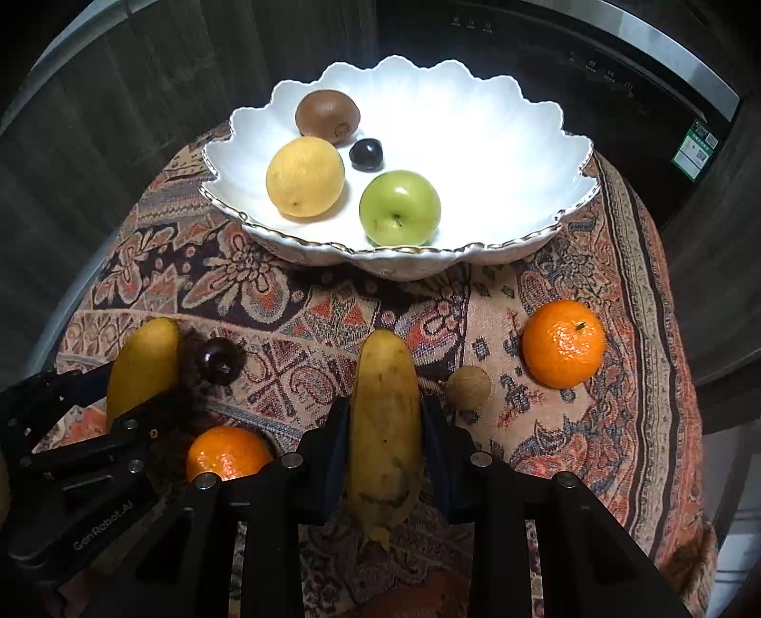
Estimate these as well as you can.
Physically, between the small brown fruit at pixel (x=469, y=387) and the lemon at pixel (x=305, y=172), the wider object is the lemon.
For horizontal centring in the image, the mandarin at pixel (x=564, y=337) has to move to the left.
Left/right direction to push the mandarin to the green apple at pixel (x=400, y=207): left.
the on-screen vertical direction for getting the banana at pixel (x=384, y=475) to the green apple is up
